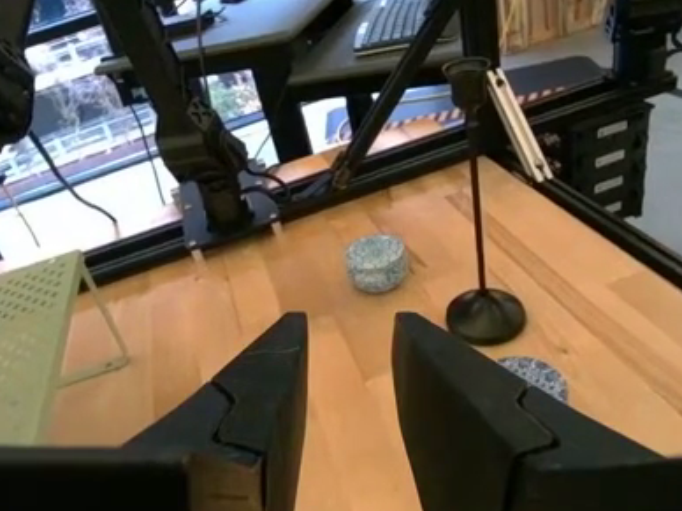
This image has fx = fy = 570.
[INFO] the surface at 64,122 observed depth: 3135 millimetres
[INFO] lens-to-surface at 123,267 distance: 715 millimetres
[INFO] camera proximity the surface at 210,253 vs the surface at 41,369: The surface at 41,369
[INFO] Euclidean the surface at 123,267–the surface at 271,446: 708 millimetres
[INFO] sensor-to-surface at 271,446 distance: 62 millimetres
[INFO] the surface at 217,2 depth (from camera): 1420 millimetres
